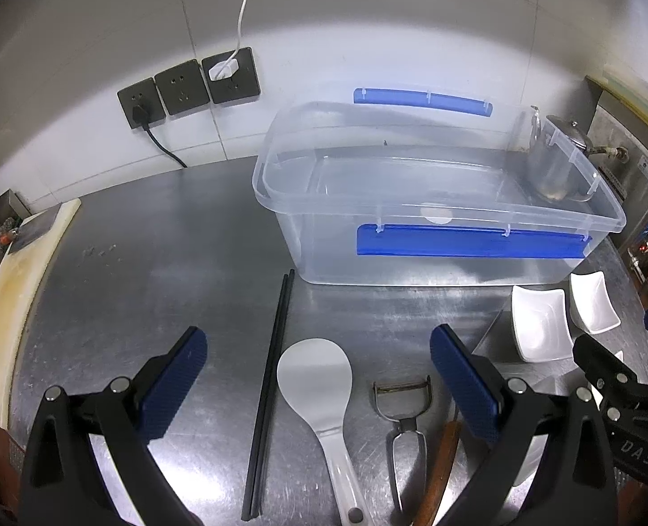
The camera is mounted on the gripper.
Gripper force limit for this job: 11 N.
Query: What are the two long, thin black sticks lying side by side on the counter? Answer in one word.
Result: Chopsticks
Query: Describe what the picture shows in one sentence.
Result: Two black gripper jaws with blue pads reach over a metal kitchen counter holding a clear plastic bin with blue handles, black chopsticks, a white rice paddle, a peeler and small white dishes, with power sockets on the tiled wall behind.
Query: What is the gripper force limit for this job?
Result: The gripper force limit is 11 N.
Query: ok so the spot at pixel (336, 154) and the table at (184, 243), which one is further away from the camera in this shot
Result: spot at pixel (336, 154)
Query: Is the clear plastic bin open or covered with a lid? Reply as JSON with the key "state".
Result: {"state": "open"}
